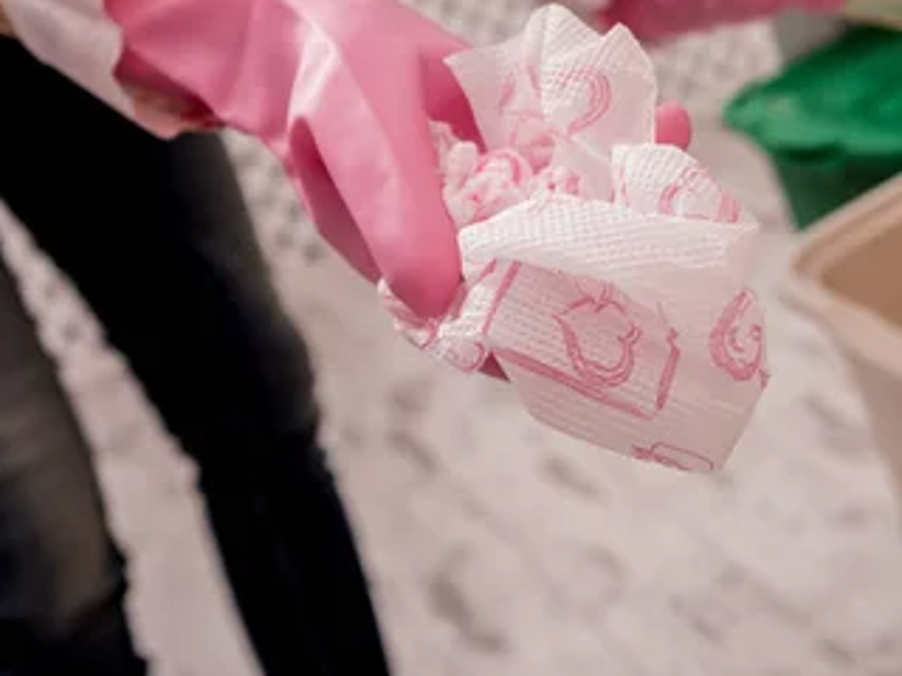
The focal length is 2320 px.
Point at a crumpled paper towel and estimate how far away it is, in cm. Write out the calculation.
Pixel: (598, 254)
Edges: (508, 46), (689, 468)
Size in pixels = √((689 − 508)² + (468 − 46)²) = 459 px
Actual size ≈ 16.8 cm
Depth = focal length × actual size / size in pixels = 2320 × 16.8 / 459 = 84.9 cm
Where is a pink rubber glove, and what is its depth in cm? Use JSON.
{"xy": [235, 9], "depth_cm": 89.8}
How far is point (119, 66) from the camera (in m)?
0.912
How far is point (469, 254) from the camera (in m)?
0.841
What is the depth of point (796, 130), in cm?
174.5
